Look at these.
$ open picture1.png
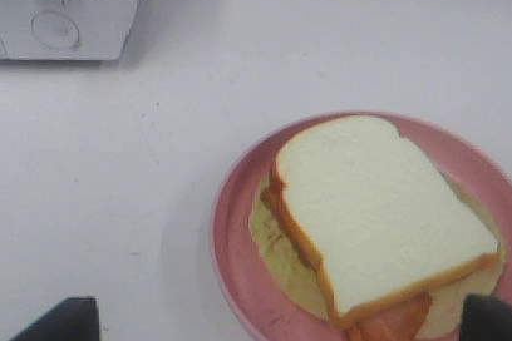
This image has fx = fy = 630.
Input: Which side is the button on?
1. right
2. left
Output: 2. left
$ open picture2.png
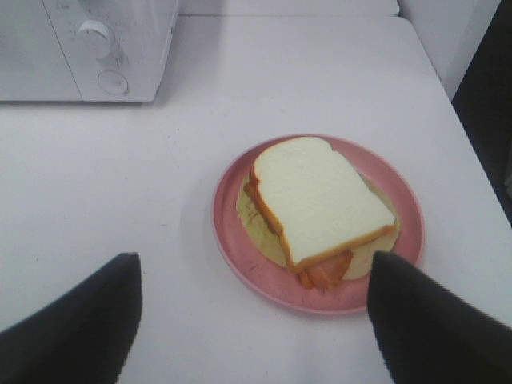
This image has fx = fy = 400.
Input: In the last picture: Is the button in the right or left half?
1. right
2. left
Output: 2. left
